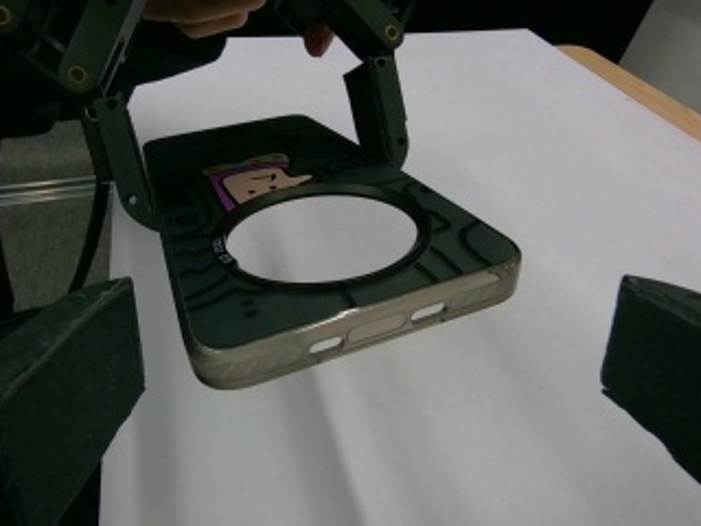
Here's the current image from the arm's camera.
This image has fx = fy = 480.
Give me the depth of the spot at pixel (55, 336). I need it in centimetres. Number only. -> 6.4
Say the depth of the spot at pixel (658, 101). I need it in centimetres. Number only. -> 54.6
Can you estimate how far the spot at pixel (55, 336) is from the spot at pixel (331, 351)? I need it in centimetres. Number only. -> 5.2
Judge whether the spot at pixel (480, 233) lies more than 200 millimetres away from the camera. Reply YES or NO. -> NO
